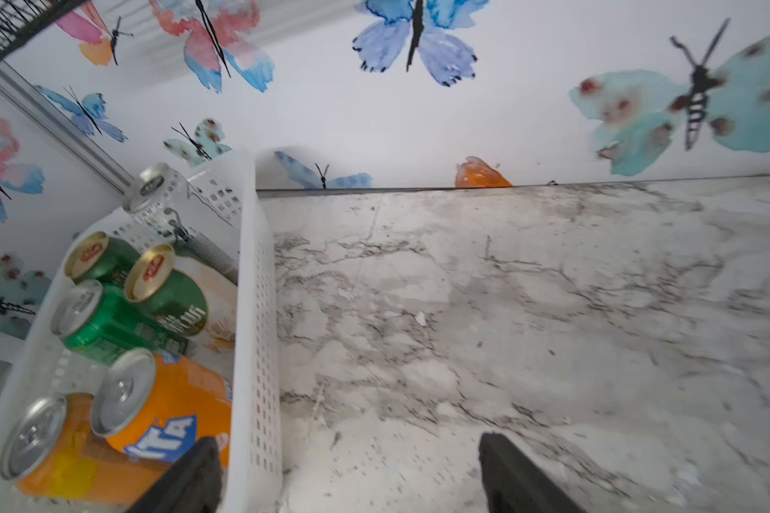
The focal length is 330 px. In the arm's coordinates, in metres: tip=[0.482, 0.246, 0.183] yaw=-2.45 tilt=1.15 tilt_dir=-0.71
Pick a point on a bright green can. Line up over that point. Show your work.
Bright green can: at (98, 325)
Spot straight below the gripper: (438, 507)
Offset right in the image ≈ -0.249 m
Offset up in the image ≈ 0.118 m
Image right, in the arm's axes = (cos(yaw), sin(yaw)) = (cos(-2.45), sin(-2.45)) = (-0.770, -0.638)
Image up, in the arm's axes = (-sin(yaw), cos(yaw)) = (0.638, -0.770)
Move = offset right × image right + offset up × image up = -0.249 × (-0.770, -0.638) + 0.118 × (0.638, -0.770) = (0.267, 0.068) m
Goal = tip + move = (0.482, 0.246) + (0.267, 0.068) = (0.749, 0.314) m
Distance to move = √(0.267² + 0.068²) = 0.276 m
Already lined up (within 0.02 m)? 0.276 ≥ 0.02, so no
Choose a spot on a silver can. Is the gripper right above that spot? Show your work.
Silver can: at (164, 205)
Spot straight below the gripper: (438, 507)
Offset right in the image ≈ -0.175 m
Offset up in the image ≈ 0.194 m
Image right, in the arm's axes = (cos(yaw), sin(yaw)) = (cos(-2.45), sin(-2.45)) = (-0.770, -0.638)
Image up, in the arm's axes = (-sin(yaw), cos(yaw)) = (0.638, -0.770)
Move = offset right × image right + offset up × image up = -0.175 × (-0.770, -0.638) + 0.194 × (0.638, -0.770) = (0.259, -0.038) m
Goal = tip + move = (0.482, 0.246) + (0.259, -0.038) = (0.741, 0.208) m
Distance to move = √(0.259² + (-0.038)²) = 0.262 m
Lined up (within 0.02 m)? 0.262 ≥ 0.02, so no
